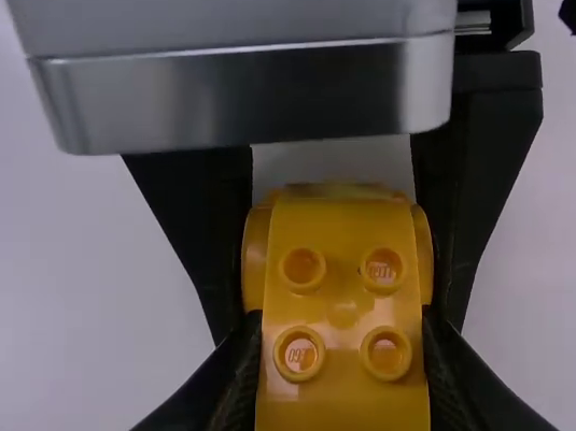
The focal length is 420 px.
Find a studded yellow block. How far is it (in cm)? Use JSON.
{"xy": [342, 346], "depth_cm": 8.3}
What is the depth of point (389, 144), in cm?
17.8
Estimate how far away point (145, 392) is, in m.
0.129
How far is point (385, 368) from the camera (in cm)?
8.1
